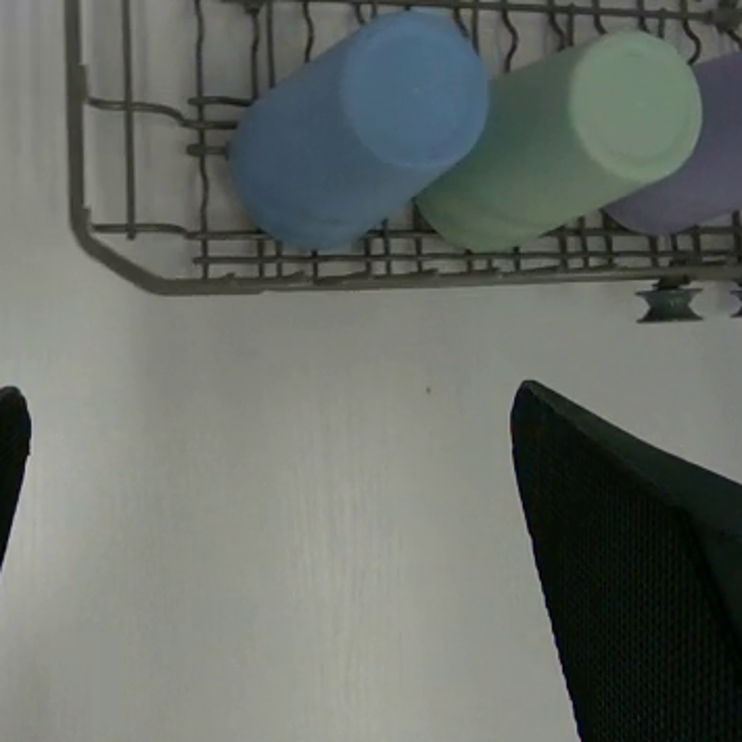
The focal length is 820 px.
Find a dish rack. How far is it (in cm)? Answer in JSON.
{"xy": [262, 3], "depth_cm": 42.6}
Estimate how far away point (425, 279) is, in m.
0.430
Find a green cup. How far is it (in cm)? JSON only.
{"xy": [590, 124], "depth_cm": 30.9}
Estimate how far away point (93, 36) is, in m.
0.416
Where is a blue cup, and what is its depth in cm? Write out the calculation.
Pixel: (381, 113)
Endpoints: (312, 60), (409, 199)
Size in the image = √((409 − 312)² + (199 − 60)²) = 169 px
True size ≈ 6.6 cm
Depth = focal length × true size / size in the image = 820 × 6.6 / 169 = 32.0 cm
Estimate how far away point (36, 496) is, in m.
0.402
